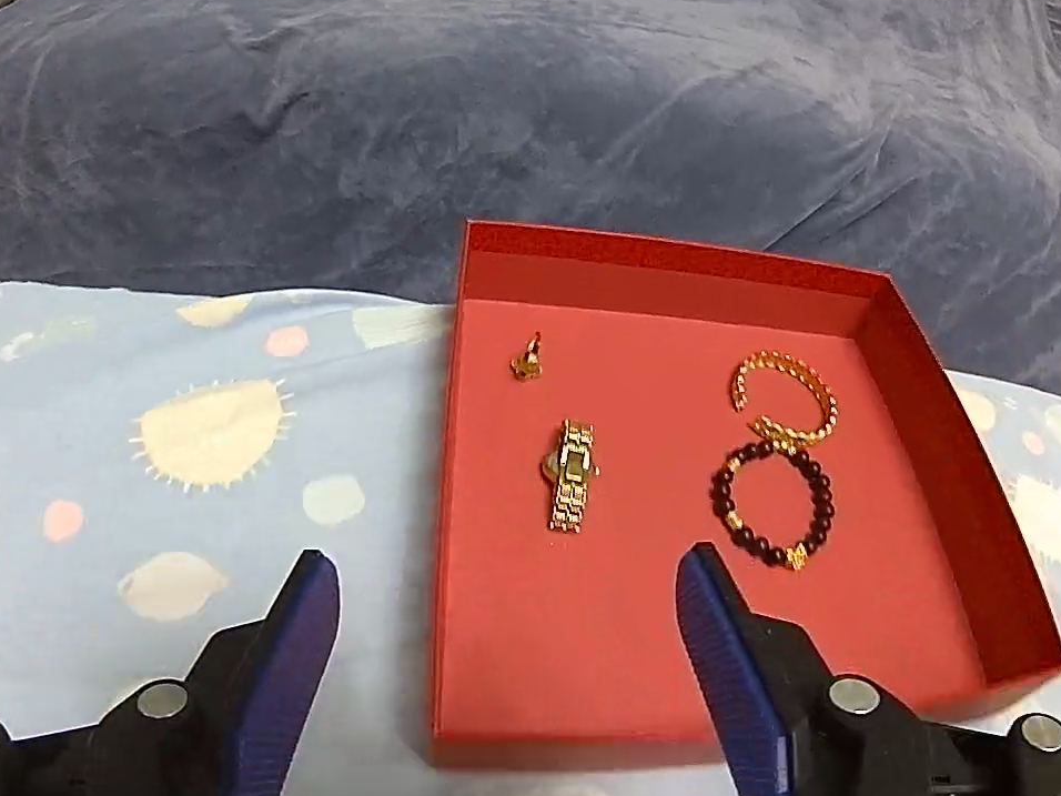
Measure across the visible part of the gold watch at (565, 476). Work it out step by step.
Actual size ~ 4.7 cm
Endpoints: (551, 531), (580, 423)
Size in pixels = sqrt((580 - 551)**2 + (531 - 423)**2) = 112 px
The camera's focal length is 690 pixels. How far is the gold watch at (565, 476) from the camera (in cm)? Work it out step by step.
Distance from the camera = focal length * actual size / size in pixels = 690 * 4.7 / 112 = 29.0 cm
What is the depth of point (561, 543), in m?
0.265
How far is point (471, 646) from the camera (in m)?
0.231
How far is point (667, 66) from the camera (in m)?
0.678
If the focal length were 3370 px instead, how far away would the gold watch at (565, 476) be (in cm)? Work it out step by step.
Distance from the camera = focal length * actual size / size in pixels = 3370 * 4.7 / 112 = 141.4 cm
